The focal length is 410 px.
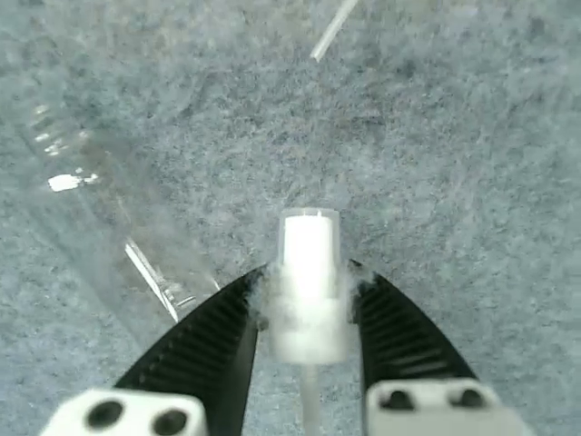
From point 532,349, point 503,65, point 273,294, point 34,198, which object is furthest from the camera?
point 532,349

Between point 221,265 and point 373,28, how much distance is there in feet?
0.402

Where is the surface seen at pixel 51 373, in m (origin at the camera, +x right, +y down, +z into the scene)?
(-0.144, 0.094, 0.247)

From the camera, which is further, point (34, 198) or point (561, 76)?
point (34, 198)

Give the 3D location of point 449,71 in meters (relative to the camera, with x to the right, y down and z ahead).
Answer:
(0.058, -0.054, 0.151)

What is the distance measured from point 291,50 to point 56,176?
0.375 feet

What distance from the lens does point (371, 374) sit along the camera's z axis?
0.088m

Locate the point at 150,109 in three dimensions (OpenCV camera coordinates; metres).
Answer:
(-0.055, -0.043, 0.162)

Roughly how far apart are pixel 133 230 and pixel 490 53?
0.538 ft

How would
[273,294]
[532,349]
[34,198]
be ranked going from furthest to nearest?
[532,349]
[34,198]
[273,294]

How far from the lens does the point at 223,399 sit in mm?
85

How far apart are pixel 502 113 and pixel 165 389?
150 mm

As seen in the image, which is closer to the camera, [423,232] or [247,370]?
[247,370]

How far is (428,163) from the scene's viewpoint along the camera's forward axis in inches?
6.65

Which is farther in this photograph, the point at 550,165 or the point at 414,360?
the point at 550,165

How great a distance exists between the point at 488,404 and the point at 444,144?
11.4 centimetres

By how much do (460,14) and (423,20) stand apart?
0.013 metres

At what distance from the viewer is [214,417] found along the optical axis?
0.079 m

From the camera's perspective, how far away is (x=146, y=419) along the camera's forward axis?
71 mm

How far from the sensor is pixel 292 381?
0.240 metres

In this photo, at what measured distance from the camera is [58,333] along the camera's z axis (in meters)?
0.228

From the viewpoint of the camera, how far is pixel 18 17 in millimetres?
147

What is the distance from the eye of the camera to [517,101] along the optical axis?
0.155 meters
